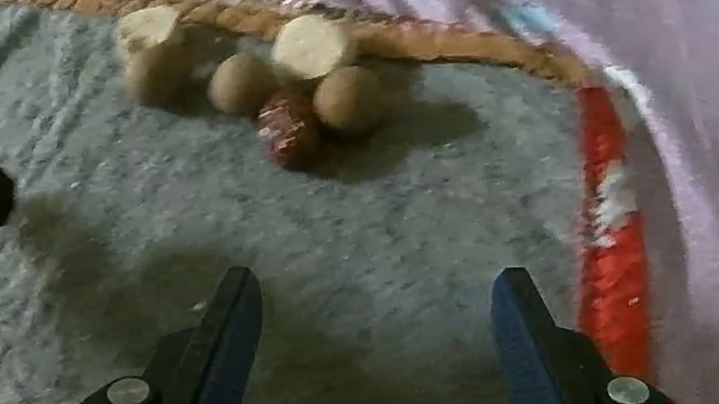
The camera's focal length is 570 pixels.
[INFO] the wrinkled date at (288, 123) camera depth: 6.9 inches
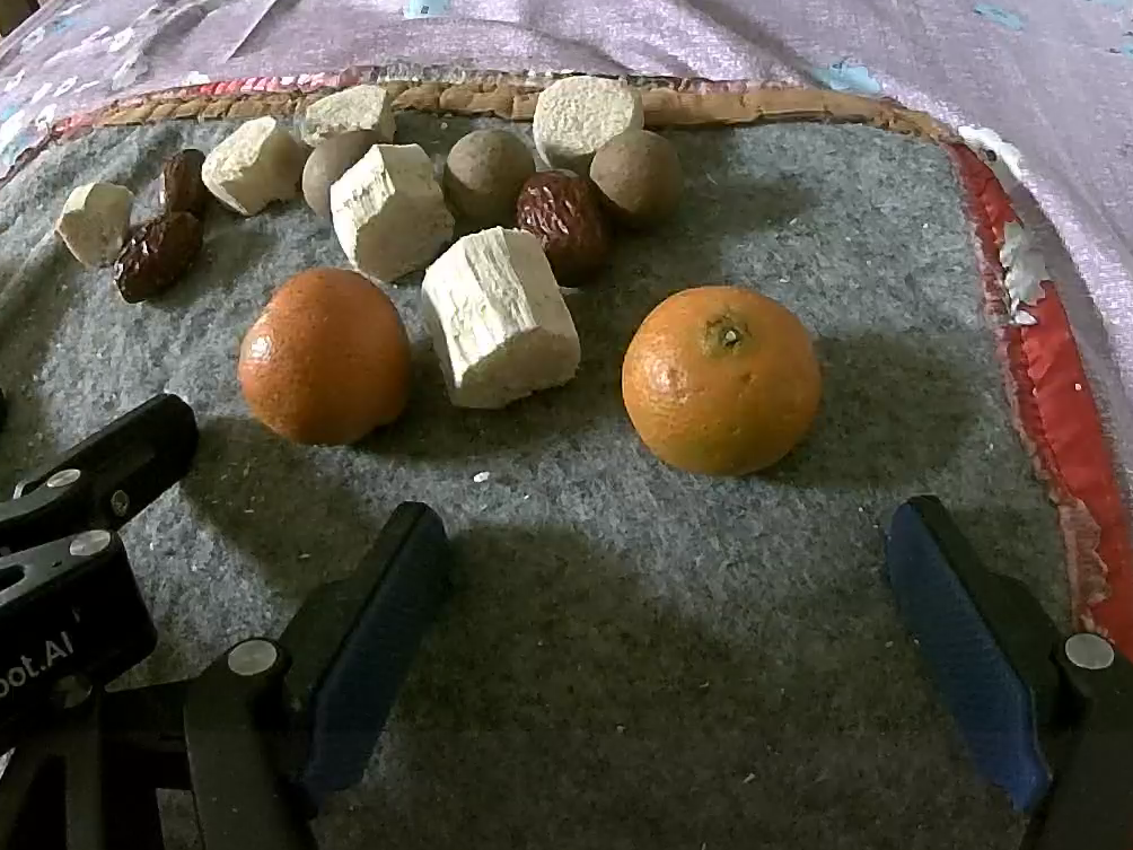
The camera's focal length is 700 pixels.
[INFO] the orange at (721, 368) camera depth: 4.2 inches
